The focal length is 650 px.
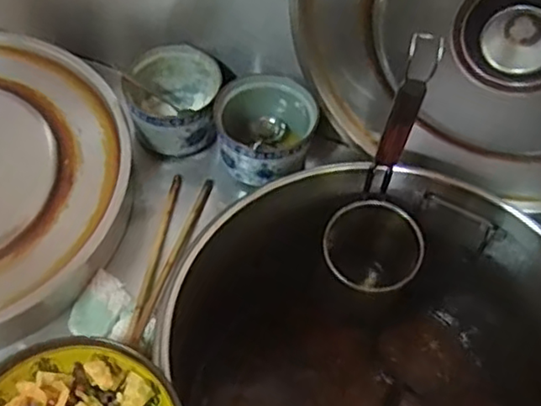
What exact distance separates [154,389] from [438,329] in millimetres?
517

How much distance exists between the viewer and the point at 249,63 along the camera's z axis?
917mm

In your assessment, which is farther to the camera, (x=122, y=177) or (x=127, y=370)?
(x=122, y=177)

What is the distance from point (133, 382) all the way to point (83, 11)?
2.511ft

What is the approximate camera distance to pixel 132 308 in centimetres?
71.0

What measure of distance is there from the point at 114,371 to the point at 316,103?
1.311 ft

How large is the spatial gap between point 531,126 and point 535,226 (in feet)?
0.373

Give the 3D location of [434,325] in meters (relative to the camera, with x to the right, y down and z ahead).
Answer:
(0.247, 0.186, 0.970)

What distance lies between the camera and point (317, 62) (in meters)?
0.788

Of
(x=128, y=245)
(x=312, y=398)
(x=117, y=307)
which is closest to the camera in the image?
(x=117, y=307)

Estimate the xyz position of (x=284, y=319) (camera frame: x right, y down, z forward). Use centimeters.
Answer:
(2.0, 17.4, 94.6)

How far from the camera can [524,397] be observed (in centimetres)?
86.6

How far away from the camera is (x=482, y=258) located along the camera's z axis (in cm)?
83.0

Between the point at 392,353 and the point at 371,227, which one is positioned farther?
the point at 392,353

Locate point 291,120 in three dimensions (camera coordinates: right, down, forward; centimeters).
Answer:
(2.8, -10.8, 89.2)

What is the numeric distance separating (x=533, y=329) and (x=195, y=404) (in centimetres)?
47.8

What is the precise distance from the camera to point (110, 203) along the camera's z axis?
29.05 inches

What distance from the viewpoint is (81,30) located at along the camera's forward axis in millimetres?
1161

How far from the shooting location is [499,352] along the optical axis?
2.987ft

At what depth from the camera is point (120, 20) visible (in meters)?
1.117

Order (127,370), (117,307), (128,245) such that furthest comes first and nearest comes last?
(128,245) > (117,307) > (127,370)

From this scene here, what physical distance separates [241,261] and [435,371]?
1.174ft

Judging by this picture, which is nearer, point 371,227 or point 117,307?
point 117,307
